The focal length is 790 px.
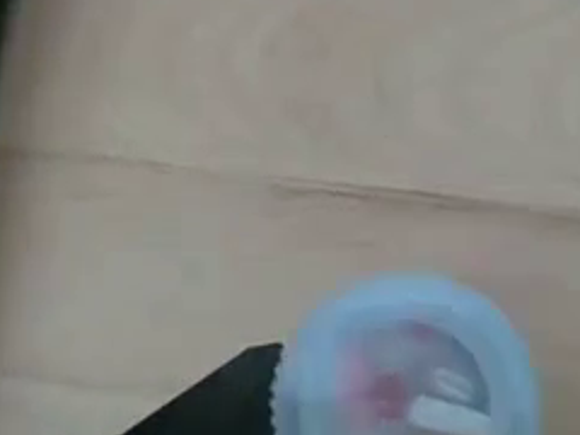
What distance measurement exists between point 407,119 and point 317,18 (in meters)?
0.029

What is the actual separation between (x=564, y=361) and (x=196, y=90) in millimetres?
91

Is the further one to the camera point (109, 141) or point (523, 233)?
point (109, 141)

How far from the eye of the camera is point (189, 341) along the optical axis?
157mm

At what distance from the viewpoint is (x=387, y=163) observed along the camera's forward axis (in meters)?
0.155

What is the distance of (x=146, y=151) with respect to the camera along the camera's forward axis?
166 mm

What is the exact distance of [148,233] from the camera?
0.163m

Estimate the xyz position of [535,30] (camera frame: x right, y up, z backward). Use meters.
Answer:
(0.049, 0.037, -0.152)

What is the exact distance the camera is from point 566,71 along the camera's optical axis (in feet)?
0.490

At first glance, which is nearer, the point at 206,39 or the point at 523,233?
the point at 523,233

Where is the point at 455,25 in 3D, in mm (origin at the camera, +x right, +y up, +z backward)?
(34, 39, -156)

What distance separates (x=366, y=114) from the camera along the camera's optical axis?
15.7 cm

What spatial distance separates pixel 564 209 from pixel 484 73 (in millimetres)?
31

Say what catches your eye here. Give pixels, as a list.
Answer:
- tiny white bottle [407,407]

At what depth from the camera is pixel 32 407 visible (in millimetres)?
163

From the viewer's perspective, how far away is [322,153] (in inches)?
6.21

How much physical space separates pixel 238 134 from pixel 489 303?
0.061 m
